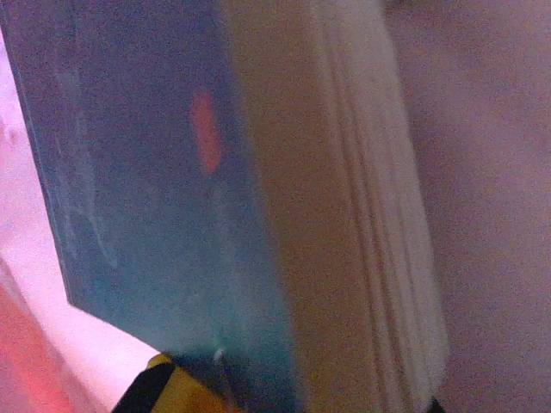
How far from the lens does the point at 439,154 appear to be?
0.283 ft

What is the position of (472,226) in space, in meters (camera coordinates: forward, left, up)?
(0.086, -0.051, -0.006)

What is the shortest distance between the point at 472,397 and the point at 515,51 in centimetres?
8.9

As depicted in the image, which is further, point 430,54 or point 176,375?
point 430,54

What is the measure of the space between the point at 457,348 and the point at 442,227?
0.112 feet

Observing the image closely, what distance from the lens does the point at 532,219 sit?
79 millimetres

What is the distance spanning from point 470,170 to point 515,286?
31mm

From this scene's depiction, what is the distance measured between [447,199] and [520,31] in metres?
0.040

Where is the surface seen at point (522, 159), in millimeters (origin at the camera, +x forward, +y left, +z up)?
(77, -58, 11)

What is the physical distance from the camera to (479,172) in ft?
0.271

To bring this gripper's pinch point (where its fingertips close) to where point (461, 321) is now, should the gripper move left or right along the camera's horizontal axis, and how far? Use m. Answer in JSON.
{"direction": "right", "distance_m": 0.049}

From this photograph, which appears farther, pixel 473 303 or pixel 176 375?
pixel 473 303

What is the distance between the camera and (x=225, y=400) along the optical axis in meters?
0.060

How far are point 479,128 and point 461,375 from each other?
6.7 centimetres

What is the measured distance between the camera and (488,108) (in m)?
0.079

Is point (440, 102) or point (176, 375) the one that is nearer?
point (176, 375)

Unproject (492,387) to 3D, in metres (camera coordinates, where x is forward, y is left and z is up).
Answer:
(0.089, -0.059, -0.049)

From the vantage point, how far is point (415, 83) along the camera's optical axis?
0.281 ft

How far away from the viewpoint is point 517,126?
0.076 m

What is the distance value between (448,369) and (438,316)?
0.054 feet

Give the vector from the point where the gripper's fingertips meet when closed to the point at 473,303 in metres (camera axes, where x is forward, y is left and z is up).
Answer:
(-0.005, -0.051, 0.008)

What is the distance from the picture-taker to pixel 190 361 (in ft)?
0.210

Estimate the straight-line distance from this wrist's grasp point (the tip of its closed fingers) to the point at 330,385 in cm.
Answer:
3.5

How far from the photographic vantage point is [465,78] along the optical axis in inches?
3.15
